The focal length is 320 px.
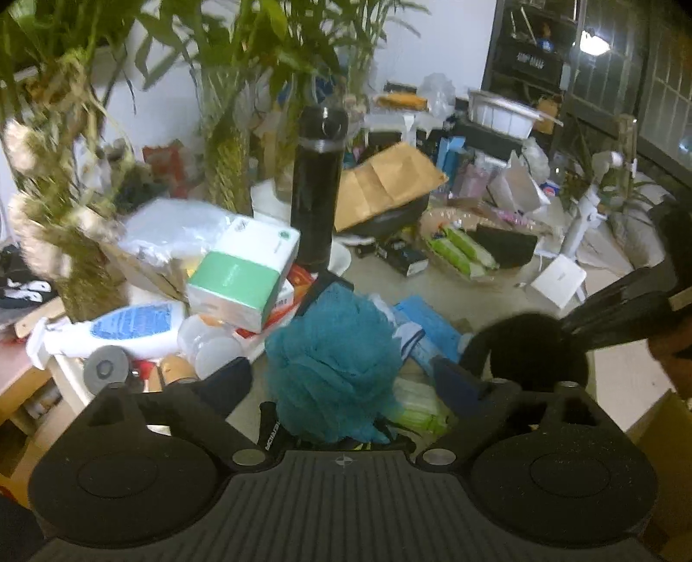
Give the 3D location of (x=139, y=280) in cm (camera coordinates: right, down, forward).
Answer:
(-23.9, -0.8, 32.3)

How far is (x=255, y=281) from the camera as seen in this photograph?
311mm

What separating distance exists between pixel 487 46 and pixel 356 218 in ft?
3.76

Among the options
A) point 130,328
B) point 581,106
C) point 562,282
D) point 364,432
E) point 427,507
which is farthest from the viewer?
point 581,106

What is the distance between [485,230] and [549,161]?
0.85 m

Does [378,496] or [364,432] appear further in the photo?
[364,432]

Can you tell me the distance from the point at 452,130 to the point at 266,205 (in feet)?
1.80

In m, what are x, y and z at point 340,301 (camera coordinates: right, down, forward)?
(-0.002, 0.012, 0.250)

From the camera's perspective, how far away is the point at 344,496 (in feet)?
0.16

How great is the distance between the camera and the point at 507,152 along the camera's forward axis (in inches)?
28.40

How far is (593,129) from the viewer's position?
1.29 metres

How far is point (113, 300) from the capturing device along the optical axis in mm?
312

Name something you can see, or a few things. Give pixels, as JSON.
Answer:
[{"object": "teal mesh bath pouf", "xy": [333, 346]}]

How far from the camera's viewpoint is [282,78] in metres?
0.49

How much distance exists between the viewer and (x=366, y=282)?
461mm

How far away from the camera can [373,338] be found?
236mm

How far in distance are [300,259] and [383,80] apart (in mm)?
1246

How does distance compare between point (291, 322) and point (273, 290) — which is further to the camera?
point (273, 290)
